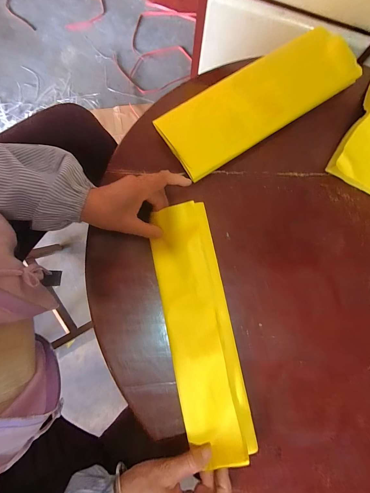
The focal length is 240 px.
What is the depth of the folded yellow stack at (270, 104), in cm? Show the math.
Opposite edges: (172, 152), (347, 44)
Actual size ≈ 34.1 cm
Size in pixels = √((347 - 172)² + (152 - 44)²) = 206 px
Distance = focal length · actual size / size in pixels = 240 · 34.1 / 206 = 39.7 cm
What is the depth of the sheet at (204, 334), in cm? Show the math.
Opposite edges: (170, 205), (229, 468)
Actual size ≈ 38.2 cm
Size in pixels = √((229 - 170)² + (468 - 205)²) = 270 px
Distance = focal length · actual size / size in pixels = 240 · 38.2 / 270 = 34.0 cm
